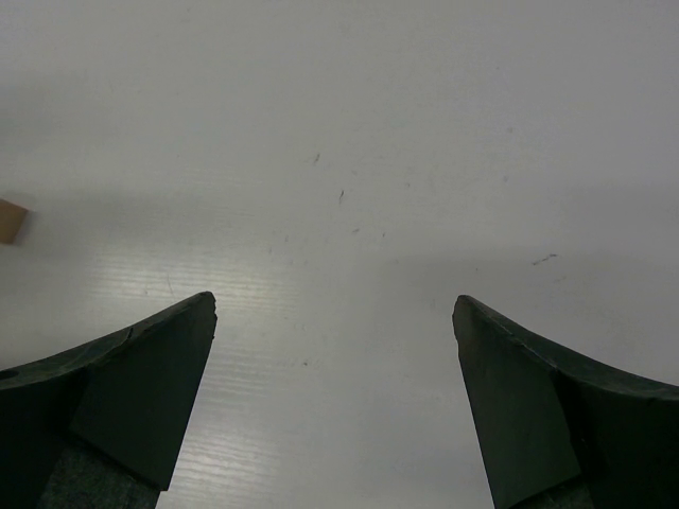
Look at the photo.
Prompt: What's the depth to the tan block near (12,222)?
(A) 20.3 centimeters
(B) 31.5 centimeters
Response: B

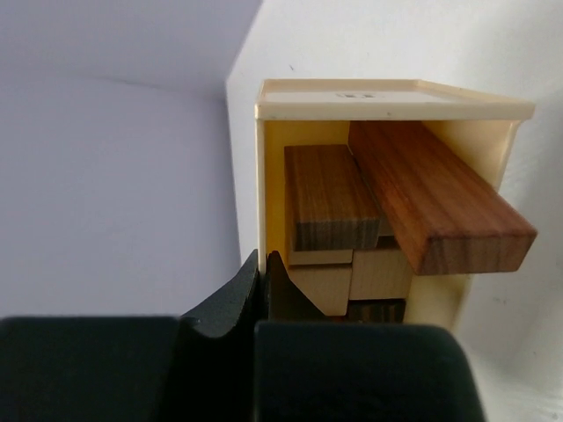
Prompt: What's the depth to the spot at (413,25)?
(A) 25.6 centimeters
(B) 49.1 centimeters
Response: A

